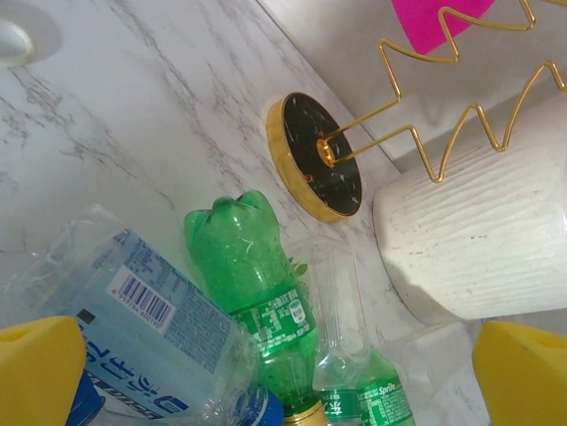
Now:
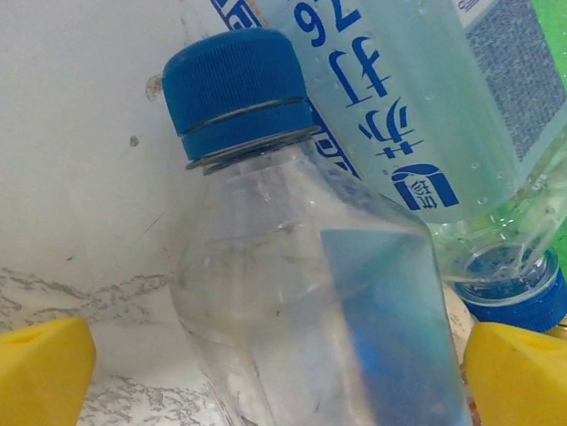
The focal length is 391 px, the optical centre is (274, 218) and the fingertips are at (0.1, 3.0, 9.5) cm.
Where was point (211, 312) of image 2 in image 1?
out of view
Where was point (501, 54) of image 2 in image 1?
[185, 332]
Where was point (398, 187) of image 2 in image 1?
[159, 406]
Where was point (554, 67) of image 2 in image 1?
[218, 317]
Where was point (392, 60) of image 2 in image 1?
[131, 362]
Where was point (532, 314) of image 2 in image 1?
out of view
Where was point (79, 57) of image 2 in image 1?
out of view
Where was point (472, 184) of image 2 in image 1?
[190, 398]
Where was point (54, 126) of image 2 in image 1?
out of view
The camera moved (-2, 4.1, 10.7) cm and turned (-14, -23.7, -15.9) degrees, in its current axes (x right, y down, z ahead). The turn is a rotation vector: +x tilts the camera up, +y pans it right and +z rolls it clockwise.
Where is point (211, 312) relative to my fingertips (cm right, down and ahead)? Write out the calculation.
Match in image 1: out of view, so can't triangulate
Estimated depth ≈ 8.5 cm
Right of the camera = (x - centre x) · depth / focal length = (211 - 274) · 8.5 / 391 = -1.4 cm
Down from the camera = (y - centre y) · depth / focal length = (312 - 218) · 8.5 / 391 = 2.0 cm
Offset = (right, down, depth) - fingertips = (-1.4, 2.0, 8.5) - (0.1, 3.0, 9.5) = (-1.5, -1.0, -1.0) cm
If I closed now, would that point be between the fingertips? maybe
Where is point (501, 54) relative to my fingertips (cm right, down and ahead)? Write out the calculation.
Match in image 1: (185, 332)
Lens distortion: small
With the camera's turn undone = (185, 332) rotated by (14, 23.7, 15.9) degrees = (335, 227)
Parallax in y = 227 - 54 = 173 px
Pixels from centre = 227 - 218 = 9 px
Depth = (focal length · move down - pixels from centre · move ahead) / parallax = (391 · 4.1 - 9 · 10.7) / 173 = (1603.1 - 96.3) / 173 = 1506.8 / 173 = 8.7 cm
Right of the camera = (x - centre x) · depth / focal length = (501 - 274) · 8.7 / 391 = 5.1 cm
Down from the camera = (y - centre y) · depth / focal length = (54 - 218) · 8.7 / 391 = -3.6 cm
Offset = (right, down, depth) - fingertips = (5.1, -3.6, 8.7) - (0.1, 3.0, 9.5) = (5.0, -6.6, -0.8) cm
If I closed now, would that point be between the fingertips? no
